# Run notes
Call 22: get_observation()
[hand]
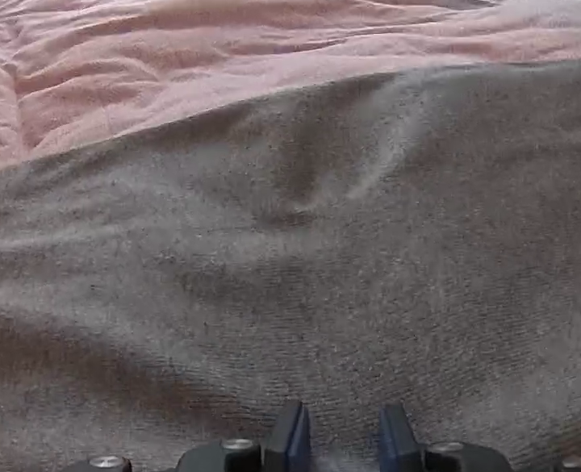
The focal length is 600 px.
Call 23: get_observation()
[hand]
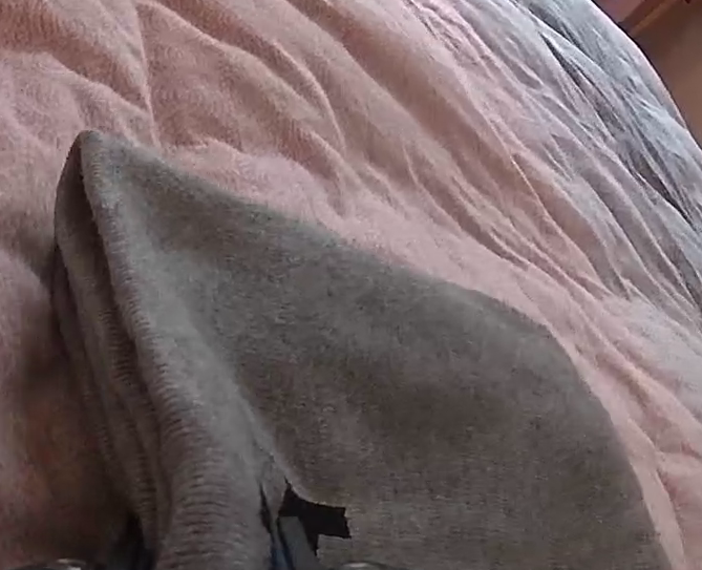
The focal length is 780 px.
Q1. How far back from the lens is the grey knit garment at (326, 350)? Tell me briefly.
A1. Around 20.6 cm.

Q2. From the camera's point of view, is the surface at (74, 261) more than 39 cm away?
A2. no

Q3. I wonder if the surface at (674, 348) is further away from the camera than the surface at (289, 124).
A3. yes

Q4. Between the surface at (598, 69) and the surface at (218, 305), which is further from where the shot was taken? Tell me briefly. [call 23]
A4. Looks like the surface at (598, 69).

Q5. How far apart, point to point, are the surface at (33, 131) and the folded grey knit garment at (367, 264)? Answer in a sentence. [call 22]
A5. I'd say 28.9 cm.

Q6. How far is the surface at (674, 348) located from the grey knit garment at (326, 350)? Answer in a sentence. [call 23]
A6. They're about 42.5 cm apart.

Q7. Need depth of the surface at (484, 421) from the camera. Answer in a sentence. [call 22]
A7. Its depth is about 14.7 cm.

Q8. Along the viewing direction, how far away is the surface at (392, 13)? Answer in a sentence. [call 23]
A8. Its depth is about 51.2 cm.

